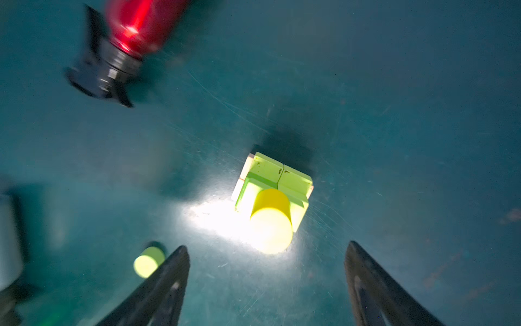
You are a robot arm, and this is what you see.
When you look at this photo, can you tell me which of the two, the yellow round block @ (270,221) or the red bottle @ (142,21), is positioned farther away from the camera that took it?
the red bottle
To grasp the yellow round block @ (270,221), what opening width is needed?
26 millimeters
